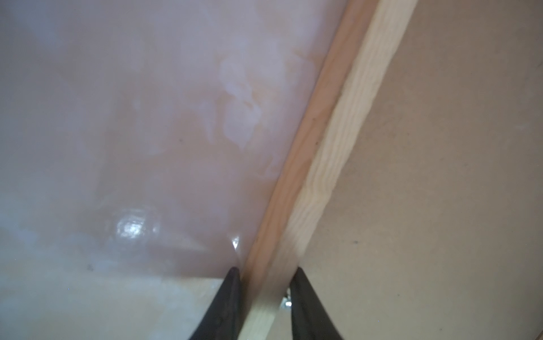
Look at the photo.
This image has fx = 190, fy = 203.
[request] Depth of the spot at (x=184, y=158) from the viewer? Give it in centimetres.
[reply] Approx. 7.5 cm
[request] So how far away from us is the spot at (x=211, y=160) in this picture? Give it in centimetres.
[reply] Approx. 7.8 cm
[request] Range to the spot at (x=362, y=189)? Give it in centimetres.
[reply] Approx. 9.9 cm
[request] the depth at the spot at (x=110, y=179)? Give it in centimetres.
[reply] Approx. 7.0 cm
